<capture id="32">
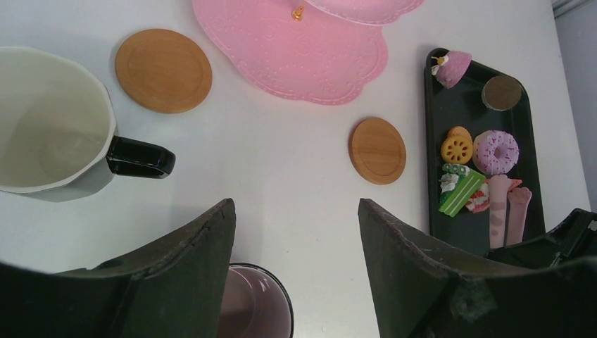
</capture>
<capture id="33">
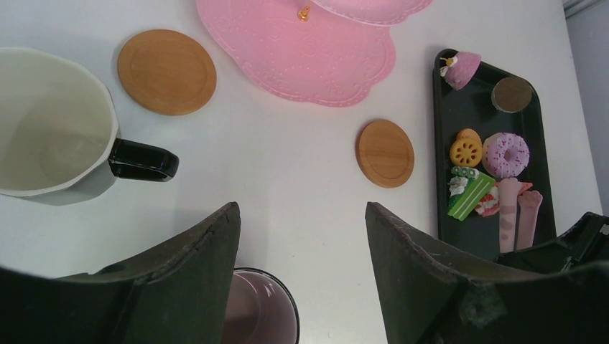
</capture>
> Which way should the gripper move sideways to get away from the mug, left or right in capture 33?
right
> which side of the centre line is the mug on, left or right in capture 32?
left
